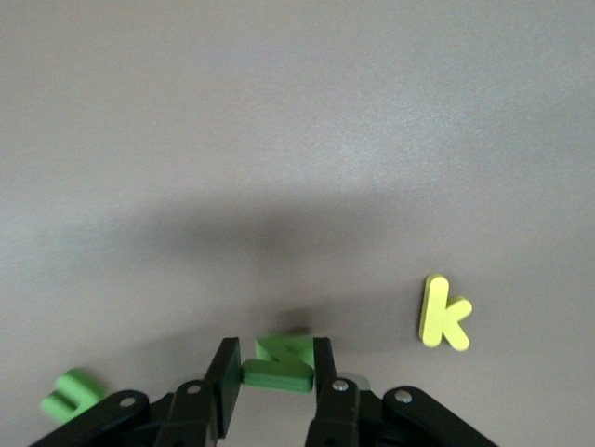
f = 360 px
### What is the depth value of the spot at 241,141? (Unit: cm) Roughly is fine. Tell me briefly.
Along the camera's viewing axis, the spot at 241,141 is 17 centimetres out.

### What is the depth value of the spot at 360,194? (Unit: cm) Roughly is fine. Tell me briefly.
Along the camera's viewing axis, the spot at 360,194 is 17 centimetres out.

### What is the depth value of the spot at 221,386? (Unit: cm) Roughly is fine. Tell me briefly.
Along the camera's viewing axis, the spot at 221,386 is 12 centimetres out.

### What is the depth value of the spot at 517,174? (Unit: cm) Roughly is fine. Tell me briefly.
Along the camera's viewing axis, the spot at 517,174 is 17 centimetres out.

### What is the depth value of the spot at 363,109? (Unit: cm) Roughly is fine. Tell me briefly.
Along the camera's viewing axis, the spot at 363,109 is 17 centimetres out.

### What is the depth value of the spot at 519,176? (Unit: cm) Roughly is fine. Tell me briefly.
Along the camera's viewing axis, the spot at 519,176 is 17 centimetres out.

